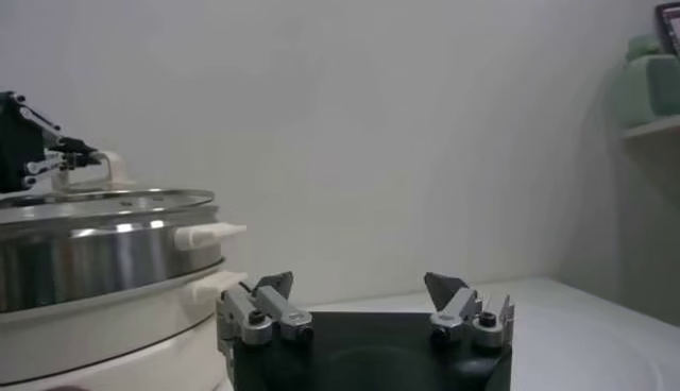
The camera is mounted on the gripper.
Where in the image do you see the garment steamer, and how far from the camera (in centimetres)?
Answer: Garment steamer not found.
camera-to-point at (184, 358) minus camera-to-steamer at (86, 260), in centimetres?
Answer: 5.1 cm.
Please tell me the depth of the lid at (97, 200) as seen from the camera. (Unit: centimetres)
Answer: 31.9 cm.
